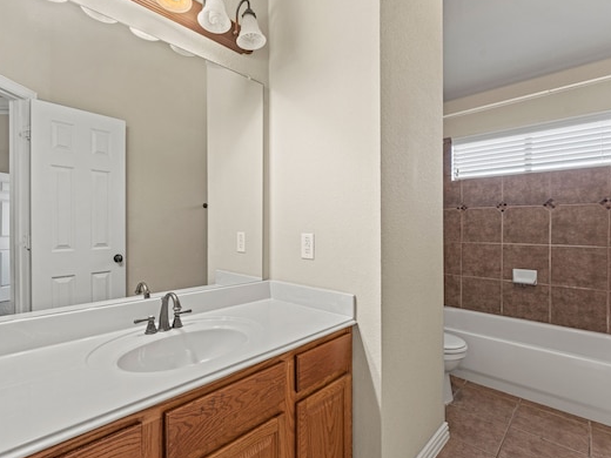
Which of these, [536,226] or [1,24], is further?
[536,226]

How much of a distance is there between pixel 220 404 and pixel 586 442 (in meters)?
2.13

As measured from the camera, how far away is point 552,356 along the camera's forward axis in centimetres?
222

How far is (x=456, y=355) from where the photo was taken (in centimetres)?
224

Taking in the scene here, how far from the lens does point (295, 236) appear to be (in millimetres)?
1634

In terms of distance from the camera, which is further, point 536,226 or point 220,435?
point 536,226

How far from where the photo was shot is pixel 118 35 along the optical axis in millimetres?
1239

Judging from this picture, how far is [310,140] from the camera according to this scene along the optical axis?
1566mm

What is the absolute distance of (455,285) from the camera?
332cm

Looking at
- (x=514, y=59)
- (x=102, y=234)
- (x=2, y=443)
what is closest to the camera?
(x=2, y=443)

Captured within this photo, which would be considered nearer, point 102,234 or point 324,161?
point 102,234

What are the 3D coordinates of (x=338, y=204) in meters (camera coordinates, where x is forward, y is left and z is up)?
(1.46, -0.14, 0.10)

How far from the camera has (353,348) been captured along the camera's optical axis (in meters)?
1.42

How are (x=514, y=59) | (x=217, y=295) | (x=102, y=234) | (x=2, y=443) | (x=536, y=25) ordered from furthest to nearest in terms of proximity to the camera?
(x=514, y=59) → (x=536, y=25) → (x=217, y=295) → (x=102, y=234) → (x=2, y=443)

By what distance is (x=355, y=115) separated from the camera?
1.41m

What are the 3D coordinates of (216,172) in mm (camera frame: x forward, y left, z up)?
(1638, 448, 284)

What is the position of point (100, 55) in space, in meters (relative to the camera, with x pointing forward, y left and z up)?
(1.21, 0.77, 0.65)

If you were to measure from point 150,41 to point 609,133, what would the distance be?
315cm

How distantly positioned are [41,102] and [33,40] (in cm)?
20

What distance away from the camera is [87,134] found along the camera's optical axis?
1.16 m

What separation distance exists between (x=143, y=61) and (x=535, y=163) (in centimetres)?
301

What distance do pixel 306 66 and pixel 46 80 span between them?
1.04 metres

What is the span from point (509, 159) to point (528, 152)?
14cm
